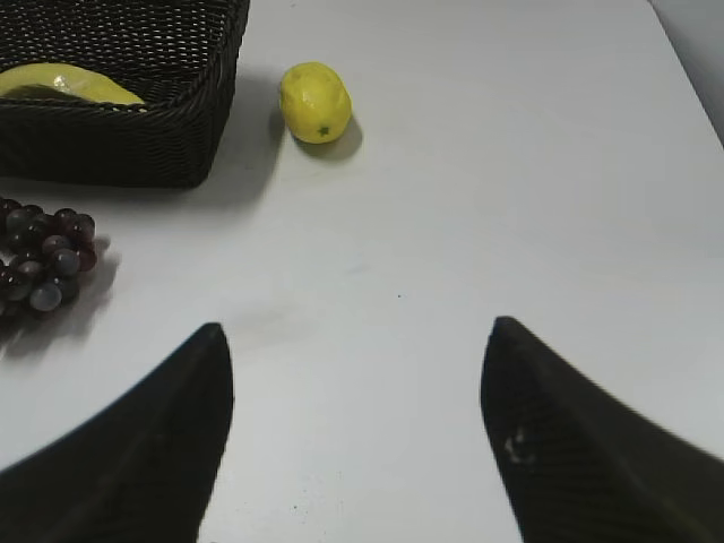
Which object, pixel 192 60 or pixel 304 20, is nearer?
pixel 192 60

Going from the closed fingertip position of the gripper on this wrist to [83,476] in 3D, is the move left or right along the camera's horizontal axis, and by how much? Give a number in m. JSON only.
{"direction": "left", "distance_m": 0.031}

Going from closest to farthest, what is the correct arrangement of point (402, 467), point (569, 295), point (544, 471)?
1. point (544, 471)
2. point (402, 467)
3. point (569, 295)

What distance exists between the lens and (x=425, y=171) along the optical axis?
464 mm

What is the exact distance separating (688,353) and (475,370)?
0.422 feet

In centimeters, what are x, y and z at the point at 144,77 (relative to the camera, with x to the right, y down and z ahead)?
(-22.0, -17.3, 55.8)

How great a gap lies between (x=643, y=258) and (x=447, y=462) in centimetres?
19.9

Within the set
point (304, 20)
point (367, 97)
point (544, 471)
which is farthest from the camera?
point (304, 20)

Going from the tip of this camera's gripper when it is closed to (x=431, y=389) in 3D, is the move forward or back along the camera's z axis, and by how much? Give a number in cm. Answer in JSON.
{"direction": "forward", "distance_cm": 23.1}

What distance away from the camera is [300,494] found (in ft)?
1.065

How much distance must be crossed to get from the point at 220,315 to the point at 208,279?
0.110 ft

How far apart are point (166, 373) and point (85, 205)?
44.0 centimetres

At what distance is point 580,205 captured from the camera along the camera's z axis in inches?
16.77

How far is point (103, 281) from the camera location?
1.399 feet

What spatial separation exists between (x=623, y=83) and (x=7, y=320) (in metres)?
0.540

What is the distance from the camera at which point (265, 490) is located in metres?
0.329

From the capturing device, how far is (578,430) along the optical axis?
3.24 inches

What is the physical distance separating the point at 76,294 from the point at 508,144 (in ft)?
1.181

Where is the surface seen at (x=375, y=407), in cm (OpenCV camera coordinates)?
(0.7, 9.9, 34.9)

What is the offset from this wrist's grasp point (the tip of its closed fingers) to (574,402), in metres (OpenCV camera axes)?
(0.034, -0.002, -0.033)

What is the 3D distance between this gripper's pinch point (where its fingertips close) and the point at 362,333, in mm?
262

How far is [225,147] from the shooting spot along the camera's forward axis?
50.5cm

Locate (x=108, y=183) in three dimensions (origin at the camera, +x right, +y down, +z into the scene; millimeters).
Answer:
(-218, -57, 475)

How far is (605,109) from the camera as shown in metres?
0.491

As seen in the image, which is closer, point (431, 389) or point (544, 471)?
point (544, 471)

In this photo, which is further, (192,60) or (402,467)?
(192,60)

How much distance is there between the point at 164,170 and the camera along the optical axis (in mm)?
440
